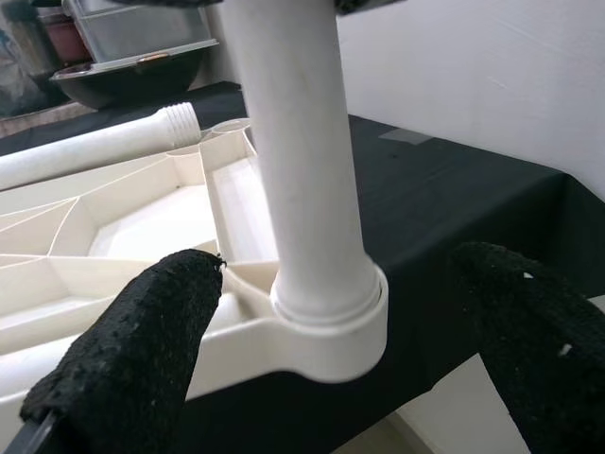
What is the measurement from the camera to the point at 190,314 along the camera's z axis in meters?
0.083

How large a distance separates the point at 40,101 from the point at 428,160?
1.126 m

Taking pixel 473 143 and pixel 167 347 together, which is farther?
pixel 473 143

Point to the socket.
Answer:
(330, 325)

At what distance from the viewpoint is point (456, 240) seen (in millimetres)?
270

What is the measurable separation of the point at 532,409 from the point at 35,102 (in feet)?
4.314

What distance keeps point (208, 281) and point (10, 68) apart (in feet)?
4.125

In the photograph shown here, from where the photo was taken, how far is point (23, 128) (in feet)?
3.470

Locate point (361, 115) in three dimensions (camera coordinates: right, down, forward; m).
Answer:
(0.076, -0.155, 0.528)

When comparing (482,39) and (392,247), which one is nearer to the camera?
(392,247)

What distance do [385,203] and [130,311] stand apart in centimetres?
27.4

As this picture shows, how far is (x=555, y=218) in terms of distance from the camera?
12.40 inches

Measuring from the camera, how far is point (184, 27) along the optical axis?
2.741 feet

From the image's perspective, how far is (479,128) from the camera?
0.379 m

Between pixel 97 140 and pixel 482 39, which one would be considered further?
pixel 97 140

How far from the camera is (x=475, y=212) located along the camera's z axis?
292mm

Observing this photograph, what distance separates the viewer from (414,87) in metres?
0.432

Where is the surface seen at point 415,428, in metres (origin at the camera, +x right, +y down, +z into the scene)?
(0.223, 0.410, 0.787)
